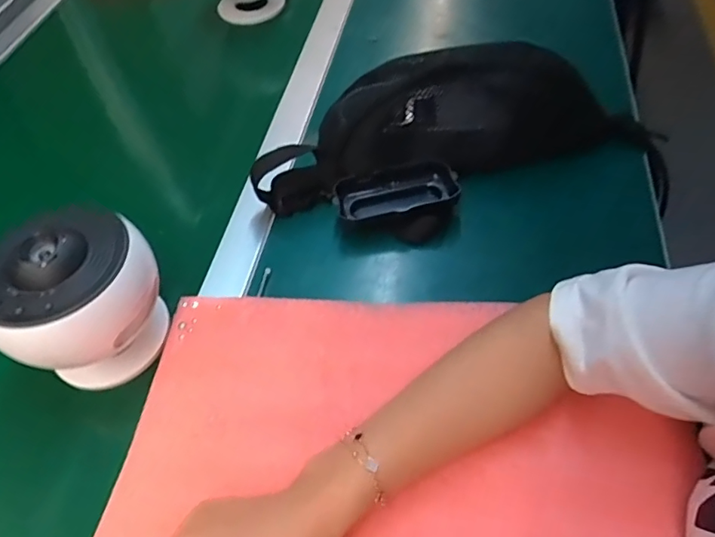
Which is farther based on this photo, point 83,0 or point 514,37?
point 83,0

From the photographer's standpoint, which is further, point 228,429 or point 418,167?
point 418,167

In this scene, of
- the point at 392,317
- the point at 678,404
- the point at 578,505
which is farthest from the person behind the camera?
the point at 392,317

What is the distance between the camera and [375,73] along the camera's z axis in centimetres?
54.0

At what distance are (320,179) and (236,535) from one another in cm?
31.5

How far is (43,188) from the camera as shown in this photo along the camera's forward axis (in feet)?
4.499

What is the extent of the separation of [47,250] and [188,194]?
0.976m

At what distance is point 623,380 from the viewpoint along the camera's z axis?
309mm

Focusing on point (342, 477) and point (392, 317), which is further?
point (392, 317)

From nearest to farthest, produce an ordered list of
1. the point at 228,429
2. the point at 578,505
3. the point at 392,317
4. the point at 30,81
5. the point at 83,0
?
1. the point at 578,505
2. the point at 228,429
3. the point at 392,317
4. the point at 83,0
5. the point at 30,81

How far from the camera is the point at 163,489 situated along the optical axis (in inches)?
13.96

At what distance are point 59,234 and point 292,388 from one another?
192mm

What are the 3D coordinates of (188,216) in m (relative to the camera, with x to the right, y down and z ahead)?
(-0.429, -0.131, 1.361)

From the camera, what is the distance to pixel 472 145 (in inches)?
19.58

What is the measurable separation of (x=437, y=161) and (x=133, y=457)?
13.70 inches

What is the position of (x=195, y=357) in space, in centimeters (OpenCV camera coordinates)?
(-12.3, 6.8, 40.7)

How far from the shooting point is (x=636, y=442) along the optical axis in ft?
1.147

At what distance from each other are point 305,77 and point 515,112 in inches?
13.32

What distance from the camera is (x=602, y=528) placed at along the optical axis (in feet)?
1.078

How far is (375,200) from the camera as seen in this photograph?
50.6 centimetres

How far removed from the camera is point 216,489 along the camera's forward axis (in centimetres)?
35.3

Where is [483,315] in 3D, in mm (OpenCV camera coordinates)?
(99, 37, 419)

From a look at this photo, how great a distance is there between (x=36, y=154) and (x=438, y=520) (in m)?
1.371
